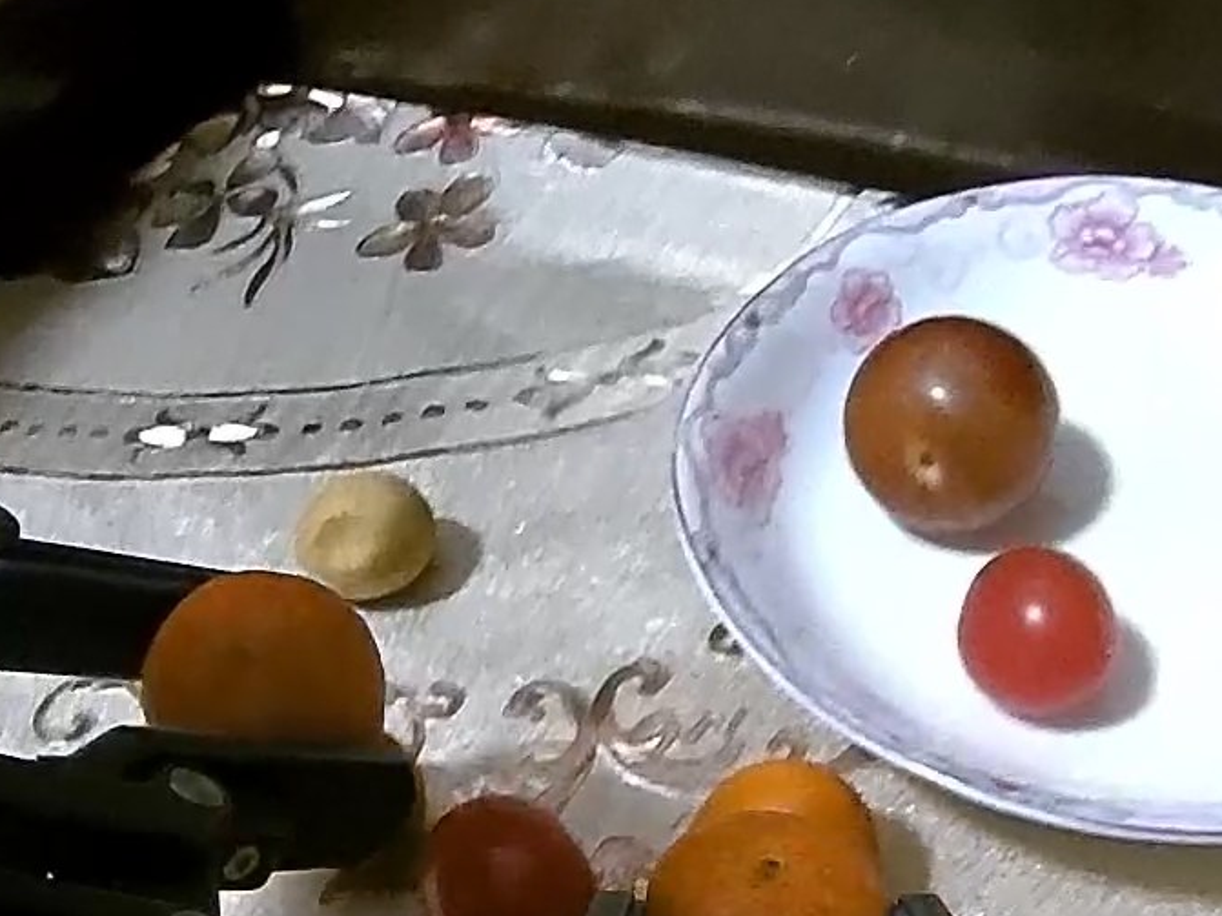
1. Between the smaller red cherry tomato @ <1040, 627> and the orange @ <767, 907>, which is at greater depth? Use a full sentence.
Comparing the orange @ <767, 907> and the smaller red cherry tomato @ <1040, 627>, the more distant object is the smaller red cherry tomato.
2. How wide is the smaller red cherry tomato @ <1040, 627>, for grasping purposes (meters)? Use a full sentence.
The real-world width of the smaller red cherry tomato @ <1040, 627> is close to 0.027 meters.
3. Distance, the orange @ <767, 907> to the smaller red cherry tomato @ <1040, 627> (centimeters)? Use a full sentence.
The straight-line distance between the orange @ <767, 907> and the smaller red cherry tomato @ <1040, 627> is 10.0 centimeters.
